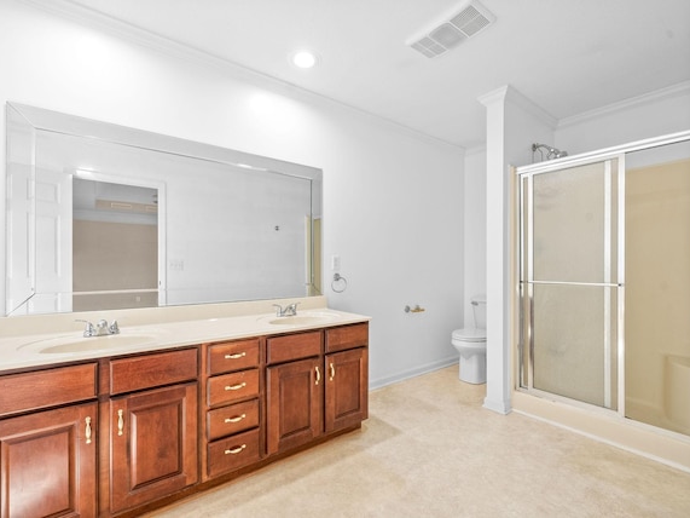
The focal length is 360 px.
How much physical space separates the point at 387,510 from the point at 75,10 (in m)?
3.00

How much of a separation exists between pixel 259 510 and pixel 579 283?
2.49 meters

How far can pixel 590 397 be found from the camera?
2549 millimetres

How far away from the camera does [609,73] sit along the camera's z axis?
8.72 ft

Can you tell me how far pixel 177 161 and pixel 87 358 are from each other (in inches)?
50.5

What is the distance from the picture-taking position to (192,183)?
231 centimetres

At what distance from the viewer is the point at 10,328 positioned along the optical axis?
171 centimetres

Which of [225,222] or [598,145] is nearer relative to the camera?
[225,222]

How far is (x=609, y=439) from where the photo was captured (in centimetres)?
239

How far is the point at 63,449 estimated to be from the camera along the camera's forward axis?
143 centimetres

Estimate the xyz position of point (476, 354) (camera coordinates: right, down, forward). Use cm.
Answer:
(124, 90, 345)

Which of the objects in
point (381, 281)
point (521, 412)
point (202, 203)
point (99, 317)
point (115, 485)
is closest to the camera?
point (115, 485)

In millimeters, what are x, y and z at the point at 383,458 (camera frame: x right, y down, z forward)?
(227, 1189, 2163)

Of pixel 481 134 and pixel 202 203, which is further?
pixel 481 134

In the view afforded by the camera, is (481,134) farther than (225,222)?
Yes

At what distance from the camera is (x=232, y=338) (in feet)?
6.10

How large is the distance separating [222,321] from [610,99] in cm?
351

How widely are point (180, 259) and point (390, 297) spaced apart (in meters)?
1.93

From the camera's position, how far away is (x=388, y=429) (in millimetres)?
2529

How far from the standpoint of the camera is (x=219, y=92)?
2.39 metres

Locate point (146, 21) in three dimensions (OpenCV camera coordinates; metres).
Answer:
(-1.12, -1.34, 1.99)

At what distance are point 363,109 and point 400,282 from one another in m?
1.62

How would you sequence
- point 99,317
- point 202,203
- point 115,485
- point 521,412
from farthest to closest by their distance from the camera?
point 521,412, point 202,203, point 99,317, point 115,485
